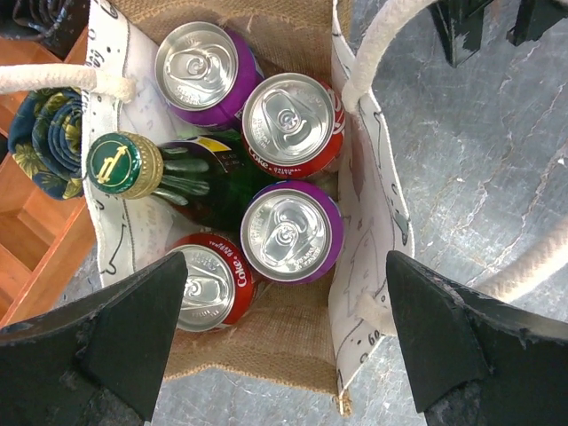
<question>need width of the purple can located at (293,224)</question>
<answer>6.0 centimetres.</answer>
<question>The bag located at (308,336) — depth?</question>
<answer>22.3 centimetres.</answer>
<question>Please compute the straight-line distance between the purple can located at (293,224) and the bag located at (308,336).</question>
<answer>7.8 centimetres.</answer>
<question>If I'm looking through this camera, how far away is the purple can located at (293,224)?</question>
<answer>19.9 centimetres.</answer>
